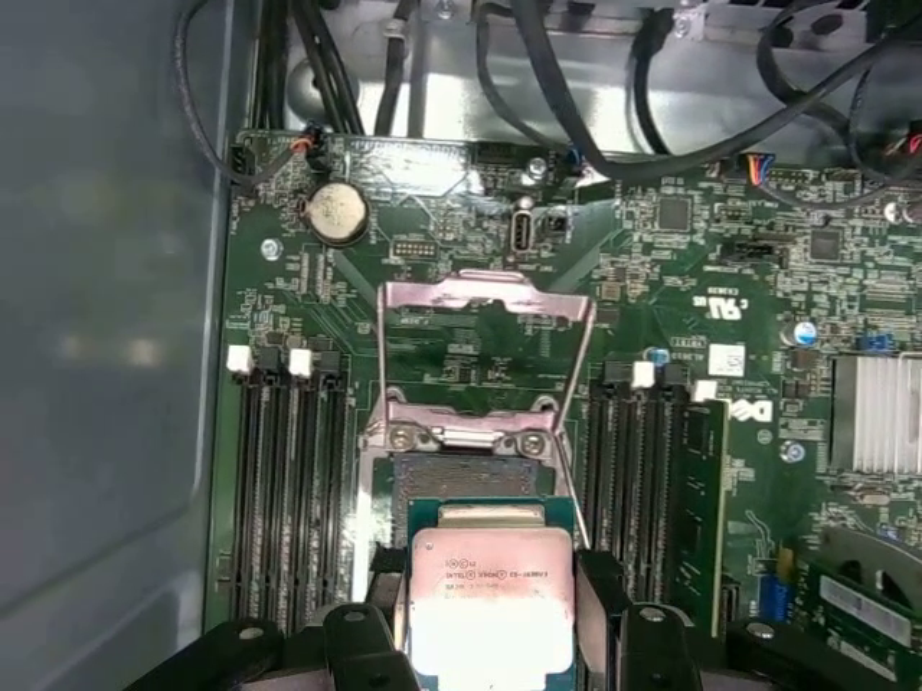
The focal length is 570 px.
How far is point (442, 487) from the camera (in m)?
0.204
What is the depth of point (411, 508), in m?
0.155
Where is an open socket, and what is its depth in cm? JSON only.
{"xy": [468, 480], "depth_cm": 20.4}
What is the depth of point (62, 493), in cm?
12.9
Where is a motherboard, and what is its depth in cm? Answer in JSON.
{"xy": [692, 288], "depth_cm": 21.4}
